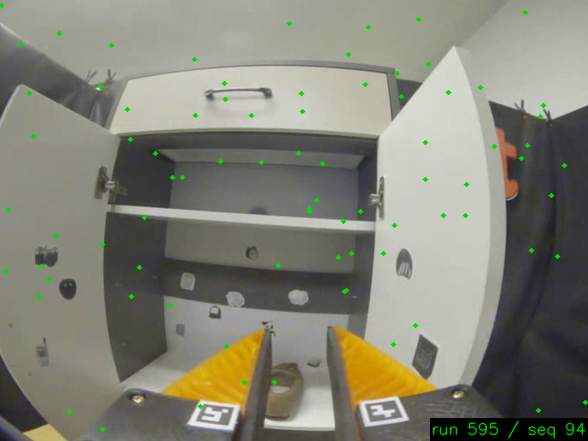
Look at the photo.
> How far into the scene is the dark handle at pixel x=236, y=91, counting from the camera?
Depth: 39.9 cm.
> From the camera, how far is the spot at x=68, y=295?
That's 29.8 cm.
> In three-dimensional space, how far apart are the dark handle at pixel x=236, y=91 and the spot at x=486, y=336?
My estimate is 47.3 cm.
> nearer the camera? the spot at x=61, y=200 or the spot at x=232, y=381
The spot at x=232, y=381, I think.
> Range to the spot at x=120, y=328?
It's about 45.3 cm away.
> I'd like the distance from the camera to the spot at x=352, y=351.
Looks like 11.2 cm.
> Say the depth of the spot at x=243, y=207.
It's roughly 67.7 cm from the lens.
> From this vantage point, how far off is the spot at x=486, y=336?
It's about 12.8 cm away.
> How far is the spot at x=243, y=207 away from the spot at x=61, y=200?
Somewhere around 44.1 cm.
